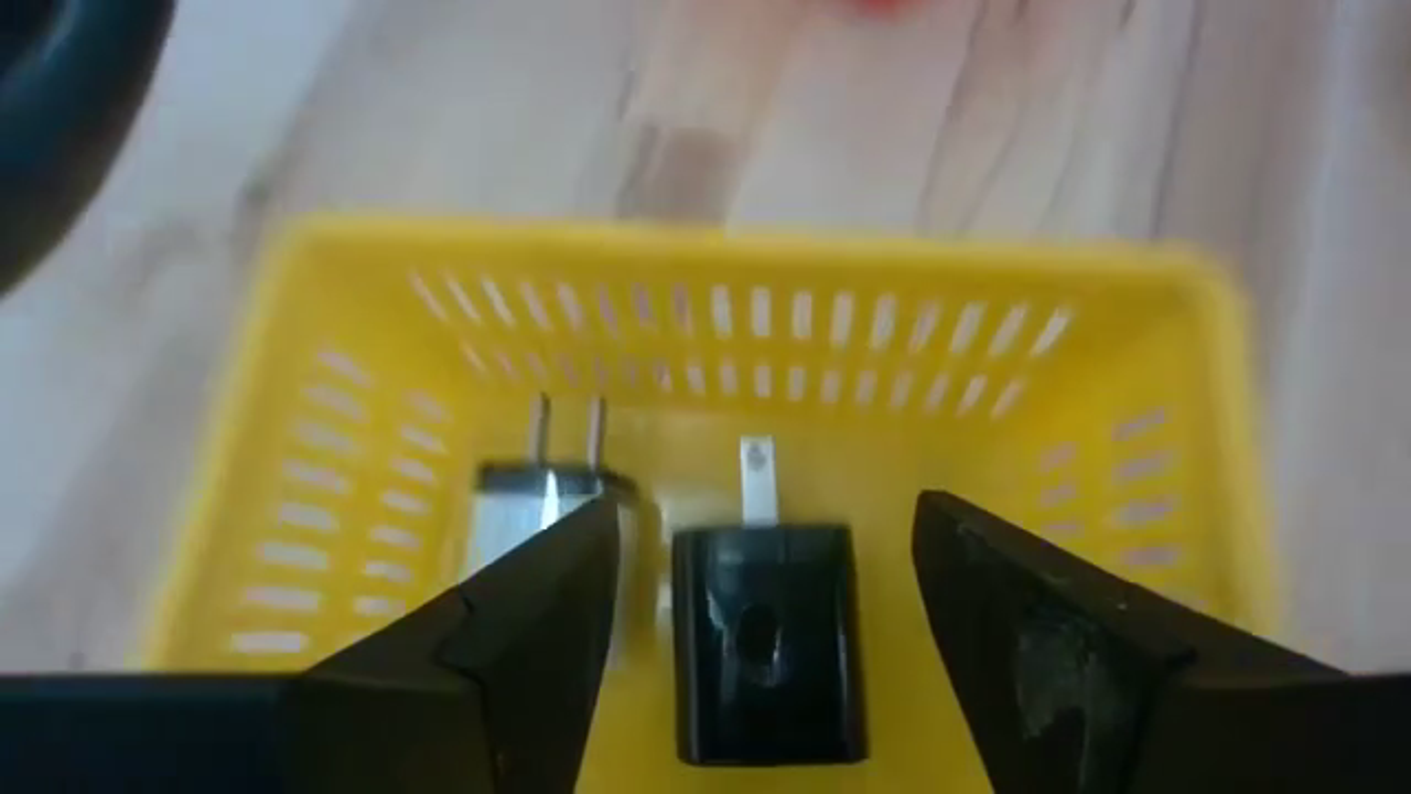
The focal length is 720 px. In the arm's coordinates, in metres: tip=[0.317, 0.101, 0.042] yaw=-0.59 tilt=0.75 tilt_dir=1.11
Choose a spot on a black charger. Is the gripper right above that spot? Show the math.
Black charger: at (761, 642)
Where the gripper would land: (779, 545)
Offset right in the image ≈ -0.004 m
Offset up in the image ≈ -0.016 m
Image right, in the arm's axes = (cos(yaw), sin(yaw)) = (cos(-0.59), sin(-0.59)) = (0.831, -0.556)
Image up, in the arm's axes = (-sin(yaw), cos(yaw)) = (0.556, 0.831)
Move = offset right * image right + offset up * image up = -0.004 * (0.831, -0.556) + (-0.016) * (0.556, 0.831) = (-0.012, -0.011) m
New position = tip + move = (0.317, 0.101) + (-0.012, -0.011) = (0.305, 0.090) m
Distance to move = sqrt((-0.012)^2 + (-0.011)^2) = 0.016 m
Lined up (within 0.02 m)? 0.016 < 0.02, so yes
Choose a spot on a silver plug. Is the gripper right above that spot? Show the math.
Silver plug: at (541, 490)
Where the gripper would land: (779, 545)
Offset right in the image ≈ -0.043 m
Offset up in the image ≈ 0.010 m
Image right, in the arm's axes = (cos(yaw), sin(yaw)) = (cos(-0.59), sin(-0.59)) = (0.831, -0.556)
Image up, in the arm's axes = (-sin(yaw), cos(yaw)) = (0.556, 0.831)
Move = offset right * image right + offset up * image up = -0.043 * (0.831, -0.556) + 0.010 * (0.556, 0.831) = (-0.030, 0.032) m
New position = tip + move = (0.317, 0.101) + (-0.030, 0.032) = (0.287, 0.133) m
Distance to move = sqrt((-0.030)^2 + 0.032^2) = 0.044 m
Lined up (within 0.02 m)? 0.044 >= 0.02, so no
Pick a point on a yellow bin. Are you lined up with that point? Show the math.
Yellow bin: at (334, 331)
Where the gripper would land: (779, 545)
Offset right in the image ≈ -0.079 m
Offset up in the image ≈ 0.037 m
Image right, in the arm's axes = (cos(yaw), sin(yaw)) = (cos(-0.59), sin(-0.59)) = (0.831, -0.556)
Image up, in the arm's axes = (-sin(yaw), cos(yaw)) = (0.556, 0.831)
Move = offset right * image right + offset up * image up = -0.079 * (0.831, -0.556) + 0.037 * (0.556, 0.831) = (-0.045, 0.075) m
New position = tip + move = (0.317, 0.101) + (-0.045, 0.075) = (0.272, 0.176) m
Distance to move = sqrt((-0.045)^2 + 0.075^2) = 0.087 m
Lined up (within 0.02 m)? 0.087 >= 0.02, so no
